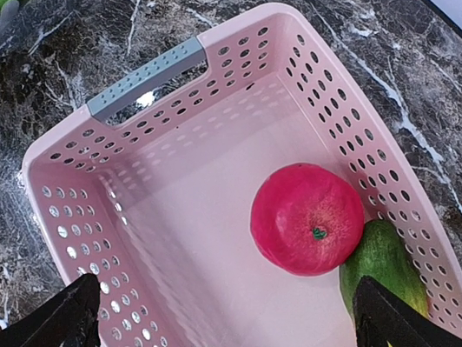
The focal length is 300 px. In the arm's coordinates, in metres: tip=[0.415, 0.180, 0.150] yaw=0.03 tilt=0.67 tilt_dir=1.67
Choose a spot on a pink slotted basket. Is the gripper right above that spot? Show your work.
Pink slotted basket: pixel (142, 201)
Where the gripper would land: (237, 249)
Gap right in the picture ≈ -0.077 m
Gap up in the picture ≈ 0.037 m
Picture right, in the arm's axes = (cos(yaw), sin(yaw)) = (cos(0.03), sin(0.03)) = (1.000, 0.030)
Picture up, in the arm's axes = (-sin(yaw), cos(yaw)) = (-0.030, 1.000)
Move = gap right × picture right + gap up × picture up = -0.077 × (1.000, 0.030) + 0.037 × (-0.030, 1.000) = (-0.078, 0.035) m
Target = tip + move = (0.415, 0.180) + (-0.078, 0.035) = (0.337, 0.215) m
Length of the move = √((-0.078)² + 0.035²) = 0.085 m
Lined up (within 0.02 m)? 0.085 ≥ 0.02, so no
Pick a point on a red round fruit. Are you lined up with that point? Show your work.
Red round fruit: pixel (306, 223)
Where the gripper would land: (237, 249)
Gap right in the picture ≈ 0.042 m
Gap up in the picture ≈ 0.023 m
Picture right, in the arm's axes = (cos(yaw), sin(yaw)) = (cos(0.03), sin(0.03)) = (1.000, 0.030)
Picture up, in the arm's axes = (-sin(yaw), cos(yaw)) = (-0.030, 1.000)
Move = gap right × picture right + gap up × picture up = 0.042 × (1.000, 0.030) + 0.023 × (-0.030, 1.000) = (0.041, 0.024) m
Target = tip + move = (0.415, 0.180) + (0.041, 0.024) = (0.456, 0.204) m
Length of the move = √(0.041² + 0.024²) = 0.048 m
Lined up (within 0.02 m)? 0.048 ≥ 0.02, so no
